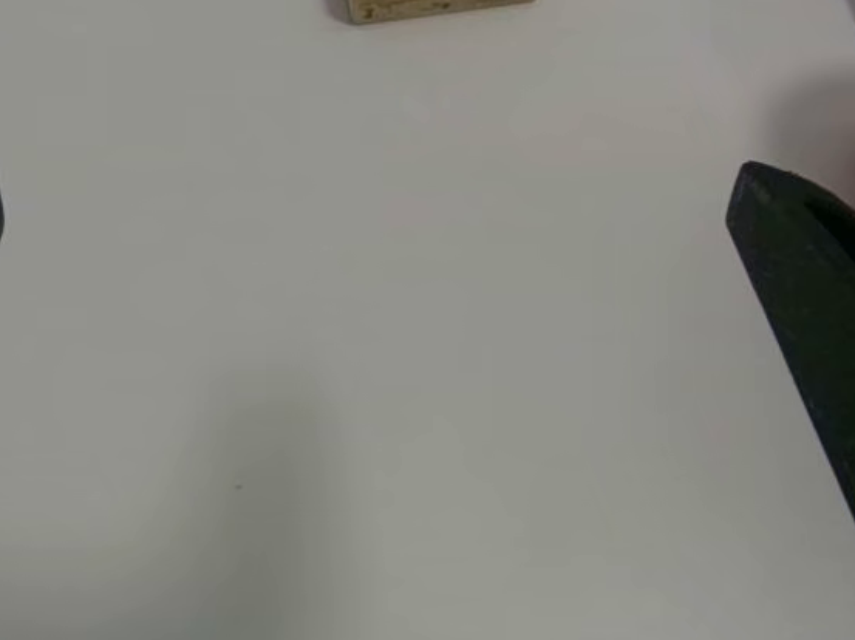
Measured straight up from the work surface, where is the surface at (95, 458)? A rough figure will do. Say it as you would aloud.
zero millimetres
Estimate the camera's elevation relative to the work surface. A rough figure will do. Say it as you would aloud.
two hundred twenty-two millimetres
